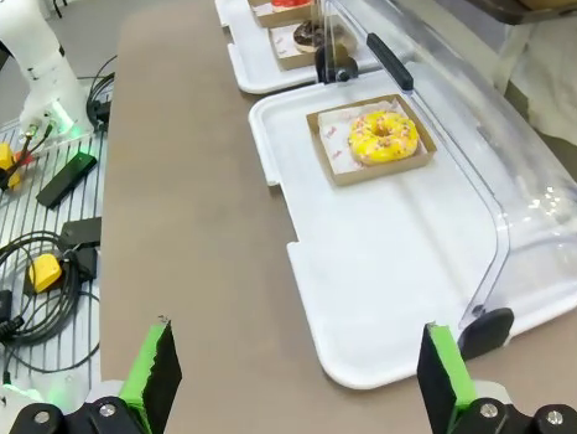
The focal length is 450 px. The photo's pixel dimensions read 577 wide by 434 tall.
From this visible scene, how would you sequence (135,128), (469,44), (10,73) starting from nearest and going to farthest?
(135,128) → (469,44) → (10,73)

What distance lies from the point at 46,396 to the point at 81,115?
2.246 ft

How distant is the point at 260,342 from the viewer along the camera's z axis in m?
0.464

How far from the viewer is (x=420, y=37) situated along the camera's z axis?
446mm

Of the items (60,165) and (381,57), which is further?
(60,165)

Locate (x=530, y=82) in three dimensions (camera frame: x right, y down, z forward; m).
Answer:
(0.430, -0.236, 0.692)

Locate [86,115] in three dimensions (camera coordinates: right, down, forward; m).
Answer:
(-0.497, -0.248, 1.010)

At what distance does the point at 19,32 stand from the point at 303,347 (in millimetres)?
853

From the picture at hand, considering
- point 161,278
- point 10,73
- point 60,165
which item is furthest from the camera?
point 10,73

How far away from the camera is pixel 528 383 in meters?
0.382

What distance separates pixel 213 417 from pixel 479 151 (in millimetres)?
350

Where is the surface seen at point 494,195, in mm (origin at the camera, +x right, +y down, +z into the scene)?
(152, -16, 307)

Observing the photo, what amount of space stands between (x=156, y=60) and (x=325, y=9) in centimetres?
44.6

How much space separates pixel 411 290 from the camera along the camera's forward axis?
46.7cm

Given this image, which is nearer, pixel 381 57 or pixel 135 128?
pixel 381 57

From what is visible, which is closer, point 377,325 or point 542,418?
point 542,418

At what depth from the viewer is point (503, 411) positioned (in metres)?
0.088

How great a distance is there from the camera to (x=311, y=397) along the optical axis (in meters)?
0.419

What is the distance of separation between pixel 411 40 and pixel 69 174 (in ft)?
2.499

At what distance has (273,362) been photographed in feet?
1.471

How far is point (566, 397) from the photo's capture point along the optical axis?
36.4 centimetres

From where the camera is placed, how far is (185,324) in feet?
1.606

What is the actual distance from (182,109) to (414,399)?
0.584 m
